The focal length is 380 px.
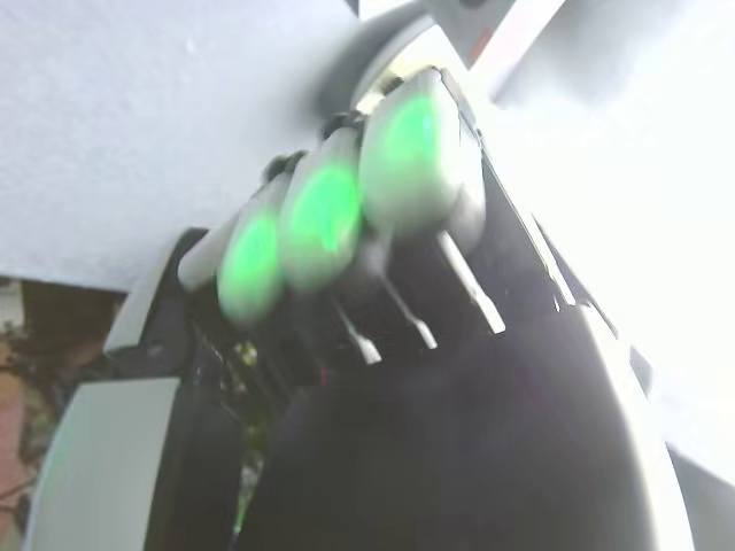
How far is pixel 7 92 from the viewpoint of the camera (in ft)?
0.704

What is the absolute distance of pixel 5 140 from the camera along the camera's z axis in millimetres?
242

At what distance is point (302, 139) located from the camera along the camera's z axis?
438 millimetres

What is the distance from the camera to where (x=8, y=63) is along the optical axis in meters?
0.201
